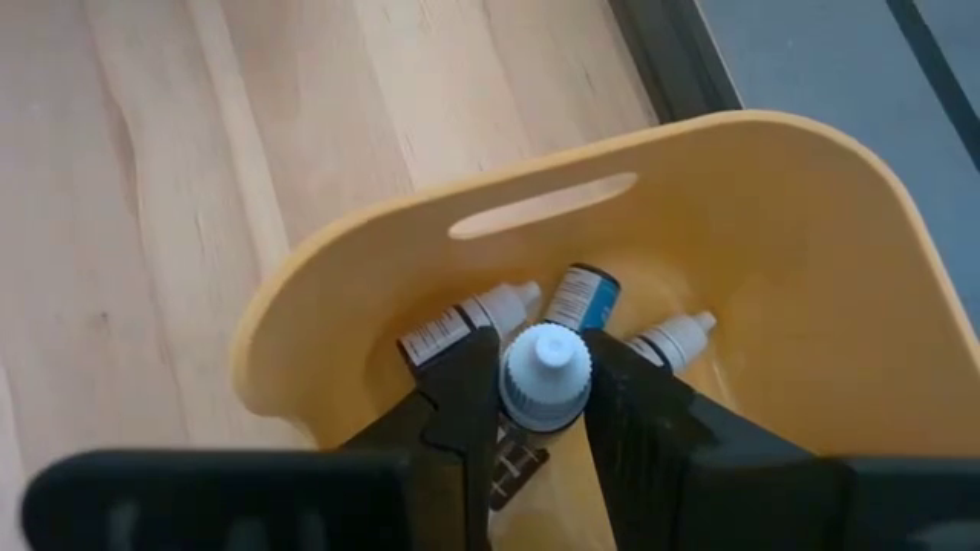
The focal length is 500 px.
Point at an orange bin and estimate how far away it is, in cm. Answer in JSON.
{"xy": [746, 219], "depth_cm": 14.0}
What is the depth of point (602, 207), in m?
0.137
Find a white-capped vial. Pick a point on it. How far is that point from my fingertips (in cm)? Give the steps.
Where the fingertips would meet: pixel (537, 358), depth ≈ 10.9 cm
White-capped vial: pixel (498, 308), depth ≈ 15.5 cm
Ahead = object depth − fingertip depth = 15.5 − 10.9 = 4.6 cm
Right of the fingertips ≈ -0.8 cm
Down from the fingertips ≈ -0.8 cm
Distance = √(ahead² + right² + down²) = √(4.6² + (-0.8)² + (-0.8)²) = 4.7 cm
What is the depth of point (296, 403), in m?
0.112
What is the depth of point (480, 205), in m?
0.108
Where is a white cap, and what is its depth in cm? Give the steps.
Pixel: (545, 374)
Opposite edges: (501, 378), (590, 378)
Span in pixels = 590 − 501 = 89 px
True span ≈ 1.5 cm
Depth = focal length × true span ÷ span in pixels = 500 × 1.5 ÷ 89 = 8.4 cm
